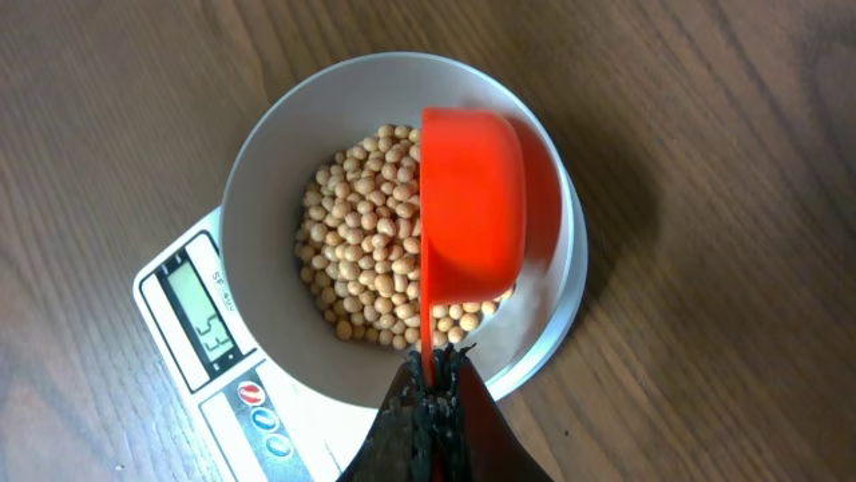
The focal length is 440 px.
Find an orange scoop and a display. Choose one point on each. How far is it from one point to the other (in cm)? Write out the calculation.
Orange scoop: at (471, 165), depth ≈ 11.5 cm
Display: at (206, 323), depth ≈ 22.2 cm
Offset in the image plane ≈ 13.9 cm
Depth offset = 22.2 - 11.5 = 10.7 cm
Total distance = √(offset in the image plane² + depth offset²) = √(13.9² + 10.7²) = 17.5 cm
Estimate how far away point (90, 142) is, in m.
0.265
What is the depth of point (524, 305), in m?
0.154
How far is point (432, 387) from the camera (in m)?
0.086
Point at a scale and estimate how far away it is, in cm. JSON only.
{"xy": [284, 434], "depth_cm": 20.9}
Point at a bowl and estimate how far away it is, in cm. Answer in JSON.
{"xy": [372, 91], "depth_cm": 16.0}
